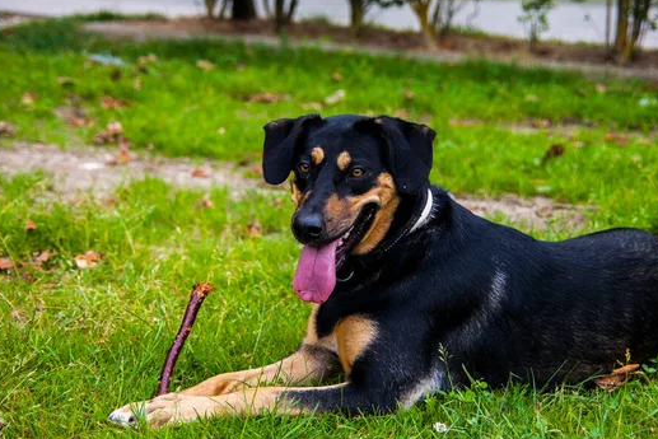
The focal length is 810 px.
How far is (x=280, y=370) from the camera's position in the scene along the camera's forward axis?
3.75 meters

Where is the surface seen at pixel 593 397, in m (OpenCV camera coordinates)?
(1.17, 0.79, 3.59)

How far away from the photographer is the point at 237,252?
514cm

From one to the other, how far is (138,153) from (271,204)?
71.1 inches

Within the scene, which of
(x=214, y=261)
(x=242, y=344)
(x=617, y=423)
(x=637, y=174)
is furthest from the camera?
(x=637, y=174)

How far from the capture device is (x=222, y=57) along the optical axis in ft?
33.7

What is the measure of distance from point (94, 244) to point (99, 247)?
0.18ft

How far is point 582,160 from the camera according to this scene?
6.60 metres

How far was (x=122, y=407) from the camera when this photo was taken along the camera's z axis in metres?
3.40

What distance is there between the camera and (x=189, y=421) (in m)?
3.28

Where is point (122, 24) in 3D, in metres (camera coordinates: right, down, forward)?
(-3.23, -3.05, 12.78)

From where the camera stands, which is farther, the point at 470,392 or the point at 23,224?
the point at 23,224

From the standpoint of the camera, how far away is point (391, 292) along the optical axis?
11.8 feet

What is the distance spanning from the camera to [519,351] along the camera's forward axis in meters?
3.72

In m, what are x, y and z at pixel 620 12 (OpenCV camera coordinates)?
(3.59, -2.56, 9.94)

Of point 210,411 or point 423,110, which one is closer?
point 210,411

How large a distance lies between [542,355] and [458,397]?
1.65 feet

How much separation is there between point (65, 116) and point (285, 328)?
4793 mm

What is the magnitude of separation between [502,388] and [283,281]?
1.59 metres

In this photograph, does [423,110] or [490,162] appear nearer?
[490,162]

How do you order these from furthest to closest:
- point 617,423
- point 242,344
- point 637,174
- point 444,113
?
point 444,113 > point 637,174 > point 242,344 > point 617,423

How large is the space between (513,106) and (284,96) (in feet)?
8.16

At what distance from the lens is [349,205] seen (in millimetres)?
3565
